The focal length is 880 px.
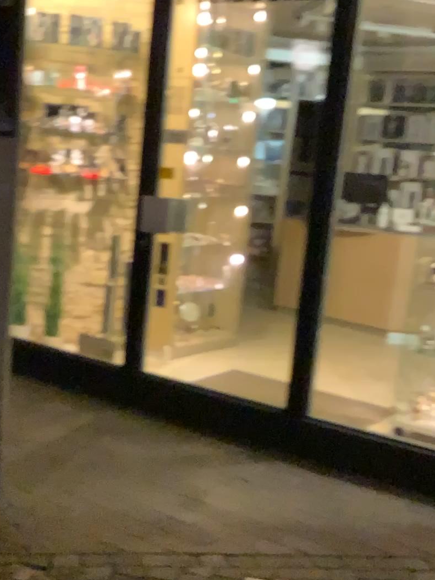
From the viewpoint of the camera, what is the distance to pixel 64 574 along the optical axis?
272 cm

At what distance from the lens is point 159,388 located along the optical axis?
4.51 metres

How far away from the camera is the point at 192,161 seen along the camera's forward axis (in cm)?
444

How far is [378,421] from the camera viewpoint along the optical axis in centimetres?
414

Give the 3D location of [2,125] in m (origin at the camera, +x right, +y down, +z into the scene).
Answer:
(-0.70, -0.53, 2.84)

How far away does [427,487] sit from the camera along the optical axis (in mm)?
3708

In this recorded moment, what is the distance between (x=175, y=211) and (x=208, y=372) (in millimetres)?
838

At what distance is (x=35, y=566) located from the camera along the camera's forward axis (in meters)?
2.75

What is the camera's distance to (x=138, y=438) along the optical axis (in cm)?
404

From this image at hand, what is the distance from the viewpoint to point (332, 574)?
2926mm

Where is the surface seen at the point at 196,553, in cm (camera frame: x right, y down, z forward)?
(-7, 89, 296)

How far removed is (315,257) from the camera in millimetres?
4025

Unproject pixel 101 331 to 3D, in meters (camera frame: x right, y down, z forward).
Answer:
(-0.65, 0.23, 4.95)
